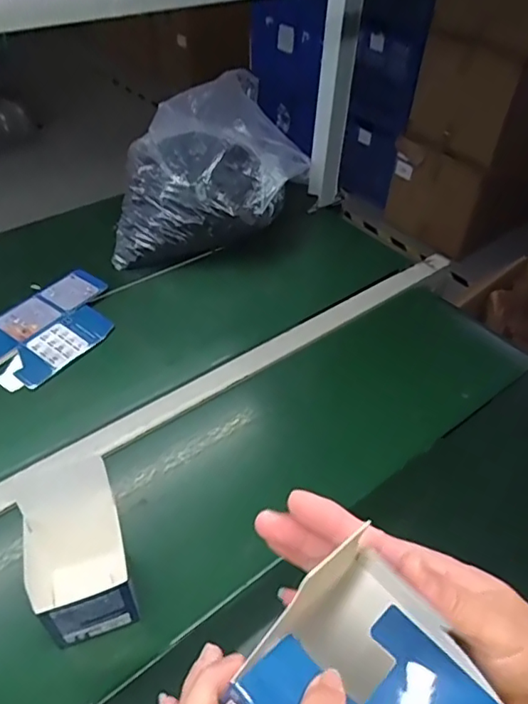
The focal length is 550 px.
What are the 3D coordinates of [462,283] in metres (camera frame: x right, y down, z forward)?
(0.739, -0.255, 2.032)

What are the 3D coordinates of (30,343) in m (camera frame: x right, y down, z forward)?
(-0.346, -0.013, 0.812)

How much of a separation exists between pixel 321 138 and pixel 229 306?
365 mm

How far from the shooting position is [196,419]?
0.748 meters

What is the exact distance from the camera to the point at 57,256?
96.1cm

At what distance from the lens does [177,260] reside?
954 mm

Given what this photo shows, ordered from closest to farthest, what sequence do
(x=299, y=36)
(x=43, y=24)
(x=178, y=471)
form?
(x=43, y=24), (x=178, y=471), (x=299, y=36)

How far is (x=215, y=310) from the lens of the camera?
37.96 inches

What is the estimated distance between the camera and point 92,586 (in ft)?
1.892

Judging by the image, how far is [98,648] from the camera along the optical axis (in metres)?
0.596

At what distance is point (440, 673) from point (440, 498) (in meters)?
0.588

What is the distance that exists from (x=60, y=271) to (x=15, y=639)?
1.948ft

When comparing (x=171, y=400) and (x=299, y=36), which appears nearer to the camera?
(x=171, y=400)

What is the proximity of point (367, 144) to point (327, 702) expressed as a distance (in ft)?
7.480

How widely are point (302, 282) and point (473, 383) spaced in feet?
1.670

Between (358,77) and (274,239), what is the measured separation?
4.299ft

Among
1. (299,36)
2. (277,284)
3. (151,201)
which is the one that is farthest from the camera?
(299,36)

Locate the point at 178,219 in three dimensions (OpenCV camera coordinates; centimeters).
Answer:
(-14.4, -22.3, 91.9)

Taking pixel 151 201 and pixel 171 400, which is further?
pixel 151 201

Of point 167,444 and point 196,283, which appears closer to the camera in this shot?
point 167,444

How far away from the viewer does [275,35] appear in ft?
6.968

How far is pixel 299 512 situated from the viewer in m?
0.259

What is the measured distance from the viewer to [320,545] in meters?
0.257
